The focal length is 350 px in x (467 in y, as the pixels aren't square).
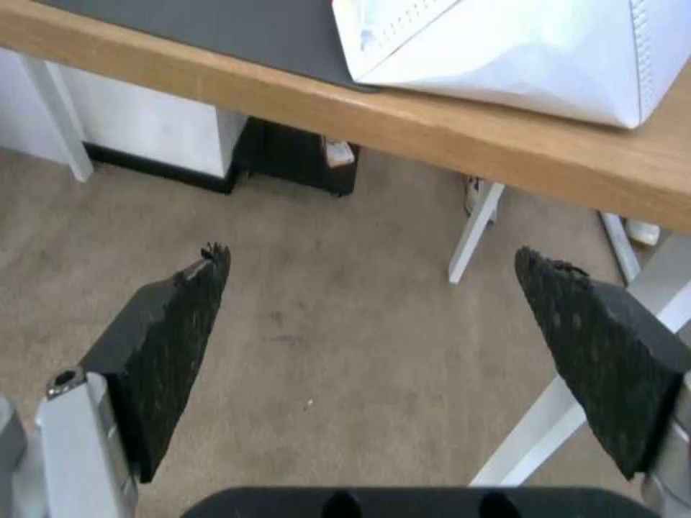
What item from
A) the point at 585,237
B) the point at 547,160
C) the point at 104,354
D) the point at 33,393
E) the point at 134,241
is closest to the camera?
the point at 104,354

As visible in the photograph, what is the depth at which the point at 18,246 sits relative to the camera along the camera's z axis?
1025 mm

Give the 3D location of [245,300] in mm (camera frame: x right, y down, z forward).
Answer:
(-306, 92, 1056)

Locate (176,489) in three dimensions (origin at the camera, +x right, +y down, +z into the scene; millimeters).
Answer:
(-391, 397, 799)

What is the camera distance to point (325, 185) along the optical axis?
4.135 ft

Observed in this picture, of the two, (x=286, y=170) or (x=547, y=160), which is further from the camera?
(x=286, y=170)

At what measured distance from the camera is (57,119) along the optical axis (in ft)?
3.443

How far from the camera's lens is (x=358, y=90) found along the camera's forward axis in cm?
20.8

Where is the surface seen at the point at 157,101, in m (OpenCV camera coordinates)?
(-0.571, -0.361, 1.053)

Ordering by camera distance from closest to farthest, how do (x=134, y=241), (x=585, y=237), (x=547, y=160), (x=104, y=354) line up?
(x=104, y=354) < (x=547, y=160) < (x=134, y=241) < (x=585, y=237)

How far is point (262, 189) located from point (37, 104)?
69.2 cm

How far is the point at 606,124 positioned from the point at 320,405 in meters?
0.849

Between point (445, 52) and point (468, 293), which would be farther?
point (468, 293)

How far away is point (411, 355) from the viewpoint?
1.061m

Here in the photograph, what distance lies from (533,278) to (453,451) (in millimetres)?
944

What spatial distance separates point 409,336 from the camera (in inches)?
42.87

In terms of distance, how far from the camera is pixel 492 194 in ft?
3.178

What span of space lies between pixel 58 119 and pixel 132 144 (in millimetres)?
194

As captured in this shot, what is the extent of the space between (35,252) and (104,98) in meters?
0.396

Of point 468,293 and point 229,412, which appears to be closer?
point 229,412

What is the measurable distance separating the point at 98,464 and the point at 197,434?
2.998 ft

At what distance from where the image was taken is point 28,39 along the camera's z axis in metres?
0.212

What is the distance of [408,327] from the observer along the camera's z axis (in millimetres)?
1105
